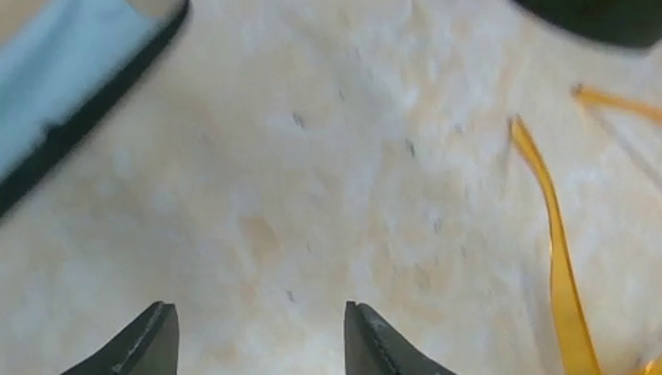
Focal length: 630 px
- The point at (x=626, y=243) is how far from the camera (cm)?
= 34.5
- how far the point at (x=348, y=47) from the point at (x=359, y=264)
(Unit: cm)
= 10.5
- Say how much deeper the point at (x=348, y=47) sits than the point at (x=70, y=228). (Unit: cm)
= 6.8
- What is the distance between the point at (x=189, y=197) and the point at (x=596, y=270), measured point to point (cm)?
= 21.1
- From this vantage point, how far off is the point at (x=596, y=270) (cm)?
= 33.4
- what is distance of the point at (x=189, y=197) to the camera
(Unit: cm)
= 26.4
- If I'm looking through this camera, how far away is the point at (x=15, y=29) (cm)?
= 25.3
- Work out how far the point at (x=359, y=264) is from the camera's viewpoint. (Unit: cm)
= 28.6
